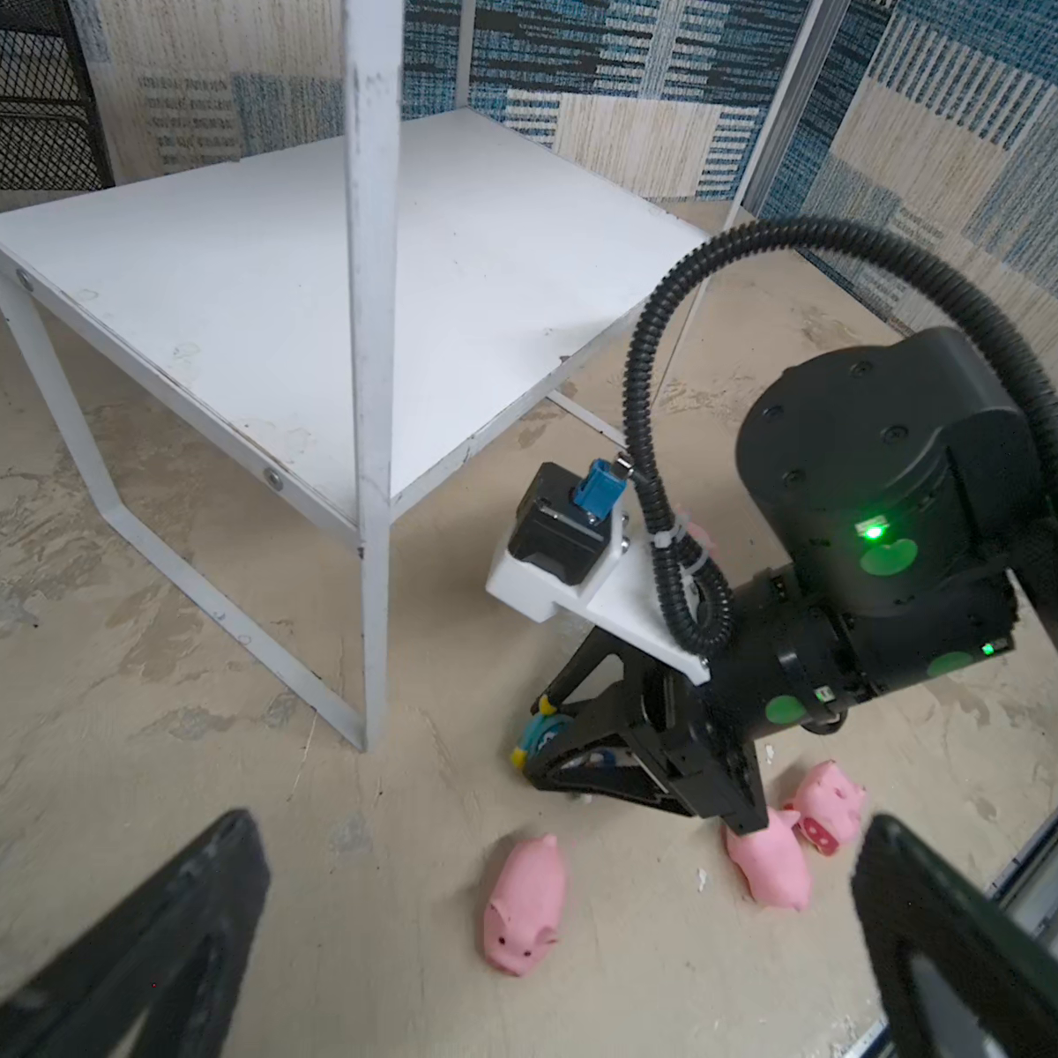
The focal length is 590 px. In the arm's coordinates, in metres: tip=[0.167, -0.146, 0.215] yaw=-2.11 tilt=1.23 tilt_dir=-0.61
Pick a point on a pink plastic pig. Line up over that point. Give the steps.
Pink plastic pig: at (526, 901)
Spot straight below the gripper: (449, 1013)
Offset right in the image ≈ 0.025 m
Offset up in the image ≈ 0.032 m
Image right, in the arm's axes = (cos(yaw), sin(yaw)) = (cos(-2.11), sin(-2.11)) = (-0.513, -0.858)
Image up, in the arm's axes = (-sin(yaw), cos(yaw)) = (0.858, -0.513)
Move = offset right * image right + offset up * image up = 0.025 * (-0.513, -0.858) + 0.032 * (0.858, -0.513) = (0.015, -0.038) m
Target = tip + move = (0.167, -0.146) + (0.015, -0.038) = (0.182, -0.184) m
Length of the move = sqrt(0.015^2 + (-0.038)^2) = 0.041 m
Already lined up (within 0.02 m)? 0.041 >= 0.02, so no
